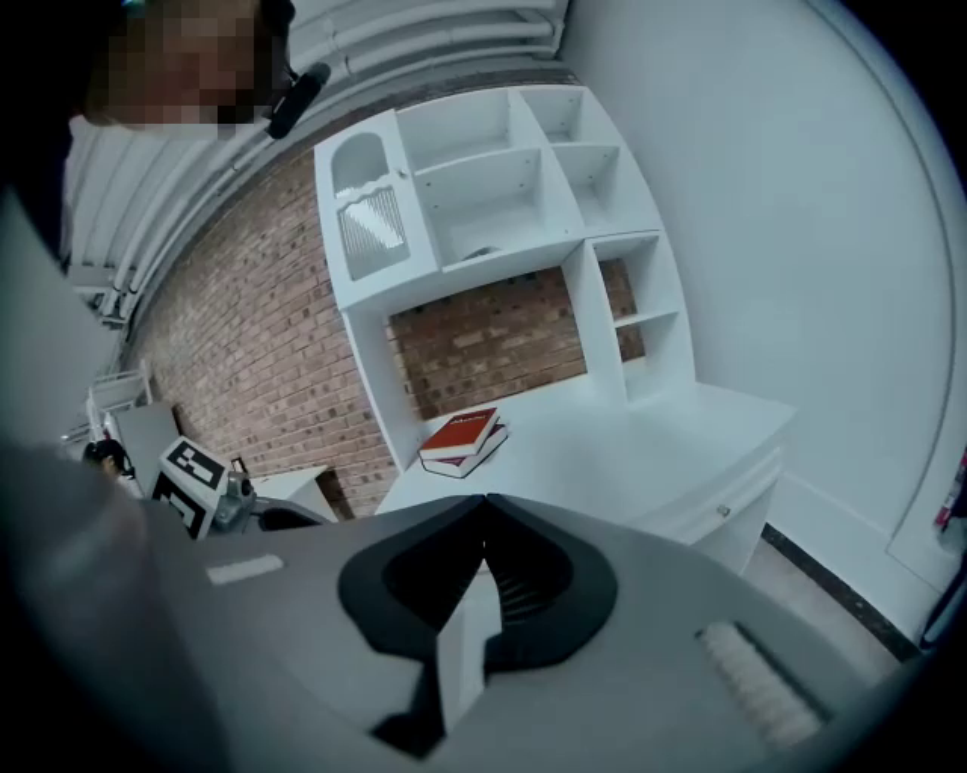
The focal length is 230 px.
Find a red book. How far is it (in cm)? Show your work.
Location: (464, 434)
Edge pixels: (424, 442), (490, 429)
Span in pixels = √((490 - 424)² + (442 - 429)²) = 67 px
Physical span ≈ 18.9 cm
Depth = focal length · physical span / span in pixels = 230 · 18.9 / 67 = 64.9 cm
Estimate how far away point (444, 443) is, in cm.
58.3
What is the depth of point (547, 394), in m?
0.842
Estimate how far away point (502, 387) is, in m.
0.922
